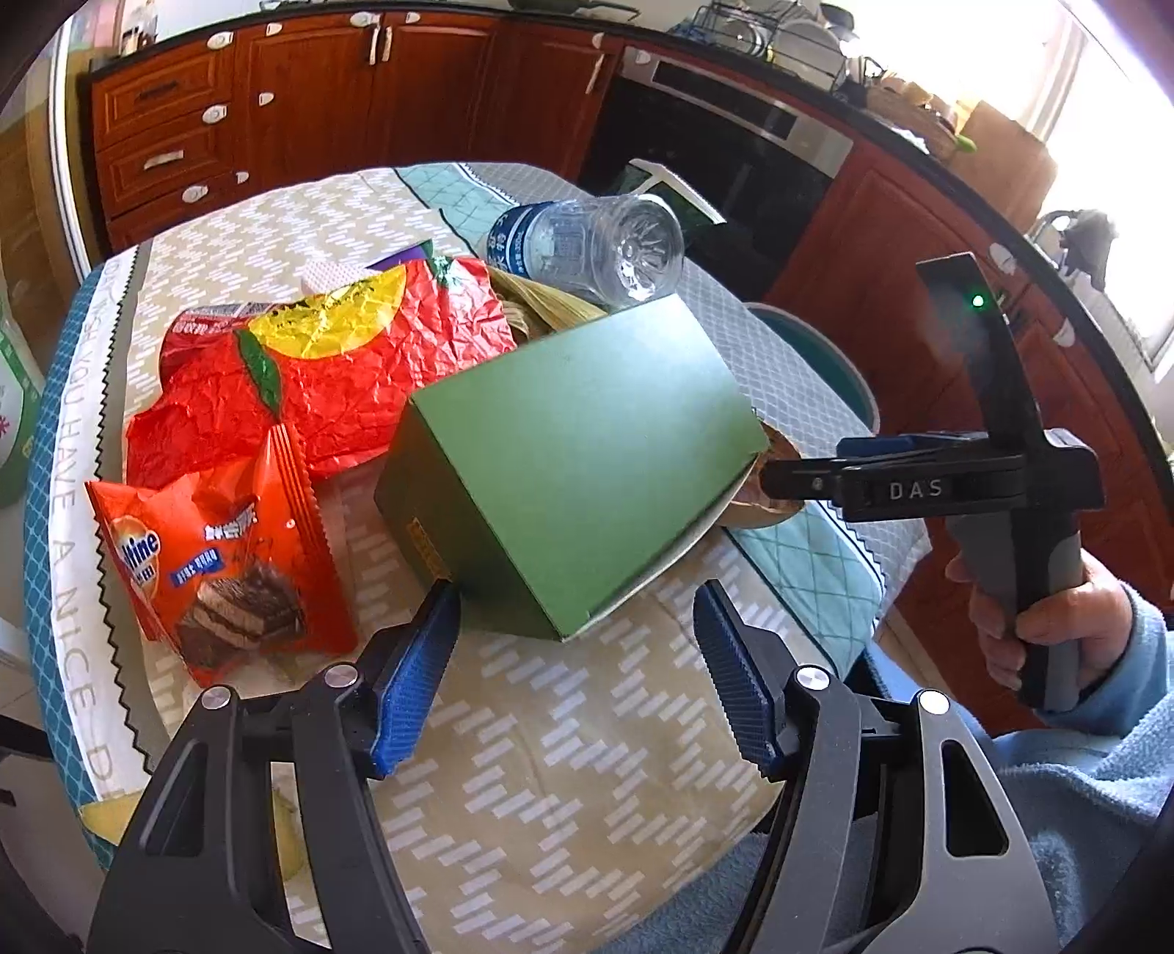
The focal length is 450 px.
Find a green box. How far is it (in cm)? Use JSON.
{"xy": [552, 475], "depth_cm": 8.9}
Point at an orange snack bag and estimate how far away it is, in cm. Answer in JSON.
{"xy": [226, 568], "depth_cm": 10.1}
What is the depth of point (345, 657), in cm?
14.4
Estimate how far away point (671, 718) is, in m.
0.163
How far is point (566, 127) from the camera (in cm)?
92.7
